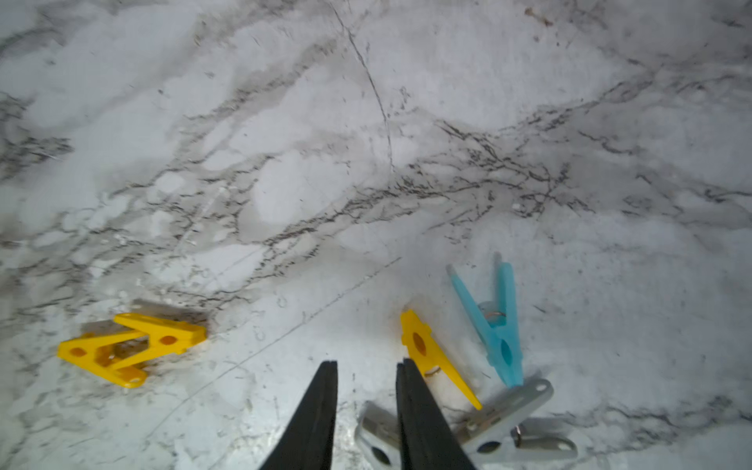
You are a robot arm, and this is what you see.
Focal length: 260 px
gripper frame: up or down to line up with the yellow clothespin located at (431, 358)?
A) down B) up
A)
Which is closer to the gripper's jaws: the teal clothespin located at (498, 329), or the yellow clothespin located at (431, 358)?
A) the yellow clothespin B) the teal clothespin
A)
